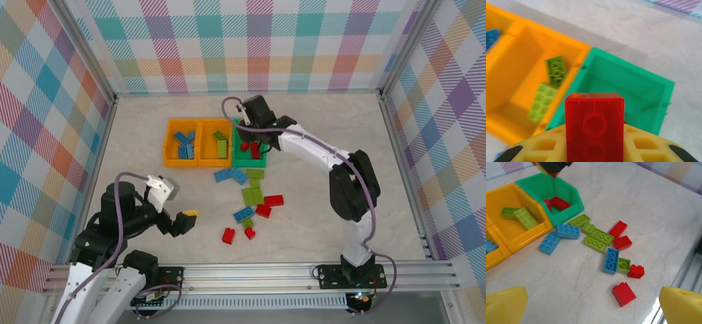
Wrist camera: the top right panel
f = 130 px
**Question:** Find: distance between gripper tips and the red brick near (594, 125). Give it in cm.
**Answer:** 3.4 cm

